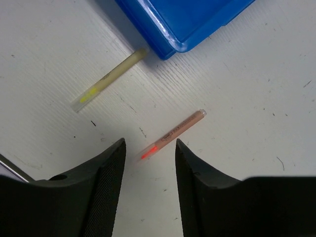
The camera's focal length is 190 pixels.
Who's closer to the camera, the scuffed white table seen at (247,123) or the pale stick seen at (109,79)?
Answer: the pale stick
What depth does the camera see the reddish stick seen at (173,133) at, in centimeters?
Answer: about 26.4 cm
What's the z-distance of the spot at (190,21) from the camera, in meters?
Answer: about 0.242 m
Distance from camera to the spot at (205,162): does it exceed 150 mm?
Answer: no
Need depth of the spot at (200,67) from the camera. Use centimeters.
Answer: about 25.8 cm
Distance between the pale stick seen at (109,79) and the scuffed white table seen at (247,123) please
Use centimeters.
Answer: about 20.2 cm
